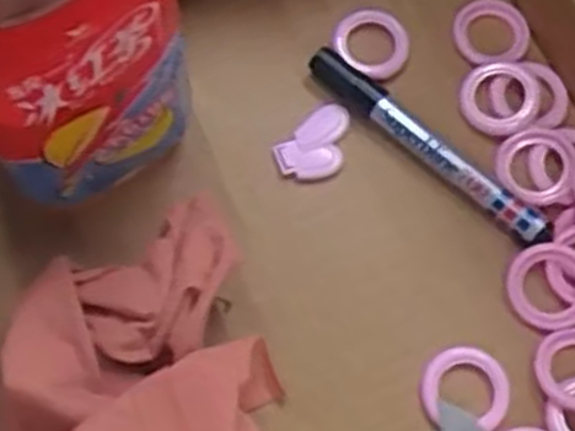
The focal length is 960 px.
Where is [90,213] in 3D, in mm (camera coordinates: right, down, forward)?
(-91, -1, 439)

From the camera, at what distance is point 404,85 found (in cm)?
49.2

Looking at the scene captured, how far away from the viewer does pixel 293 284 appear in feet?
1.42

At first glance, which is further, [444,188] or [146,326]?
[444,188]

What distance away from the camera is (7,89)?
30.7 centimetres

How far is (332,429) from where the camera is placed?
1.362ft

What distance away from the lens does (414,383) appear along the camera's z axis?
41.8 cm

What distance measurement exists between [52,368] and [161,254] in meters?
0.06

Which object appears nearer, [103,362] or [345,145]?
[103,362]

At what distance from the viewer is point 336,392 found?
42.0 centimetres

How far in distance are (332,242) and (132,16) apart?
16.5cm

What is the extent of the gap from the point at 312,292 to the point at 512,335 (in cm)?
8.9

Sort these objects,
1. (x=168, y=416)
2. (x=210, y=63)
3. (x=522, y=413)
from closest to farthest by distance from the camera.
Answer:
1. (x=168, y=416)
2. (x=522, y=413)
3. (x=210, y=63)

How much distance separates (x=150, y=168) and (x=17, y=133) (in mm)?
108

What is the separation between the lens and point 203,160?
1.464ft

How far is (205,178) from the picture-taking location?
44.5cm

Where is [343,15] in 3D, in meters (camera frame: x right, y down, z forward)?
(0.027, -0.099, 0.469)

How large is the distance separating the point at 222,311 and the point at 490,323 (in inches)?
4.66

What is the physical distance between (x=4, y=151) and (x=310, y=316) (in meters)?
0.15

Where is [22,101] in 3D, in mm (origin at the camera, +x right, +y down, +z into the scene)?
(-88, -38, 315)

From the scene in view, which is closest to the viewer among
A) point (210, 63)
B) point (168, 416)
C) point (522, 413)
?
point (168, 416)

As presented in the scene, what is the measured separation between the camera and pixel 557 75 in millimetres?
467

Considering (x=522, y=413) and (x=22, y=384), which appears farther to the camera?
(x=522, y=413)
